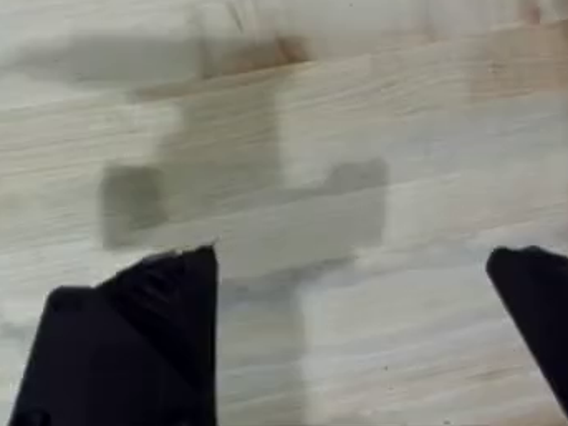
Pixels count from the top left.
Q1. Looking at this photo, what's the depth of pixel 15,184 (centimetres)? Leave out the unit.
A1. 37.9

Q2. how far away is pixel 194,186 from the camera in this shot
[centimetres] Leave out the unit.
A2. 40.5

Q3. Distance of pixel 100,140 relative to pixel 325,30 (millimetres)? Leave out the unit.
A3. 166

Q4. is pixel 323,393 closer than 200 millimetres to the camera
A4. no

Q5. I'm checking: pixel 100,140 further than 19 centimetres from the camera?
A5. yes

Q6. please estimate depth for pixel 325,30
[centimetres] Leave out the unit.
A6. 40.7

